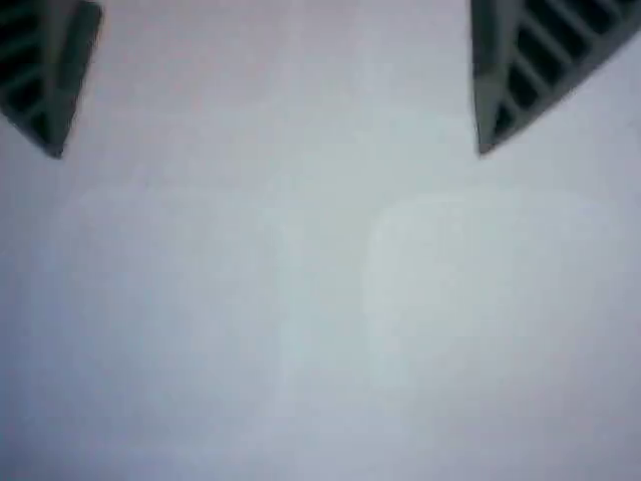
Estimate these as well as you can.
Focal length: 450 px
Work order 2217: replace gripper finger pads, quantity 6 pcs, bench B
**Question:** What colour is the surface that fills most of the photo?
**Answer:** Pale greyish white

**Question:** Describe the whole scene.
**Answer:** Two dark, ribbed gripper fingers reach in from the top corners over a pale, mostly blank surface. Faint outlines with rounded corners show on the surface, and the image is blurry. No loose objects are plain to see.

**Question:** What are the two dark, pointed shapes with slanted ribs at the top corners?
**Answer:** They look like the fingers of the gripper that the camera is mounted on.

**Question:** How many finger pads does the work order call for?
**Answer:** The work order calls for 6 pcs.

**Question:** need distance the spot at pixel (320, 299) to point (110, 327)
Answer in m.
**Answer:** 0.103m

